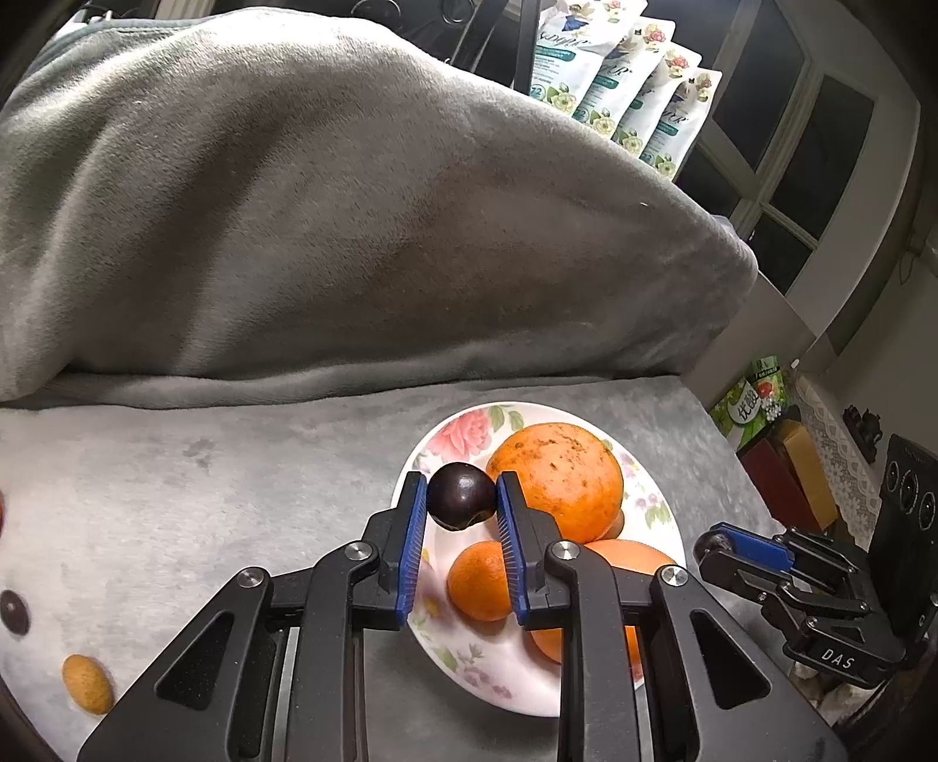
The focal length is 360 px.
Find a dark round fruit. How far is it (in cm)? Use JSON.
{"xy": [461, 496], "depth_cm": 11.5}
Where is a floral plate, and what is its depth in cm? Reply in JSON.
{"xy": [464, 663], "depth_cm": 11.3}
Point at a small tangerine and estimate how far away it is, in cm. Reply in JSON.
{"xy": [478, 581], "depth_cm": 13.4}
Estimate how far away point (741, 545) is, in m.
0.140
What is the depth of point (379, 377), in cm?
23.2
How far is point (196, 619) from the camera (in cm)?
4.8
